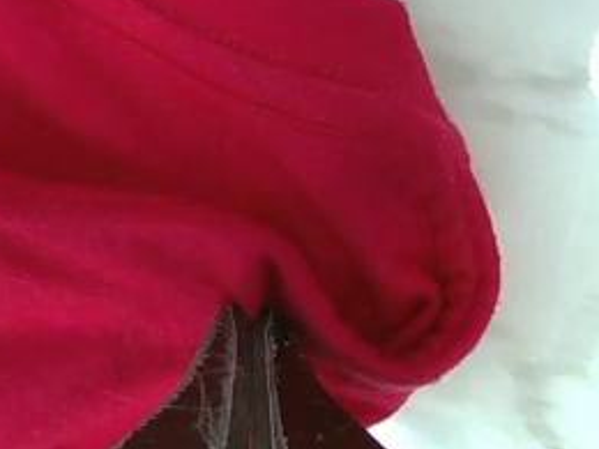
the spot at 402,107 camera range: 0.14 m
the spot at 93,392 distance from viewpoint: 0.16 m
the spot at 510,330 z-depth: 0.15 m
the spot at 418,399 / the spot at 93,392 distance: 0.06 m
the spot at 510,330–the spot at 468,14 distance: 0.05 m
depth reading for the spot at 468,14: 0.13 m
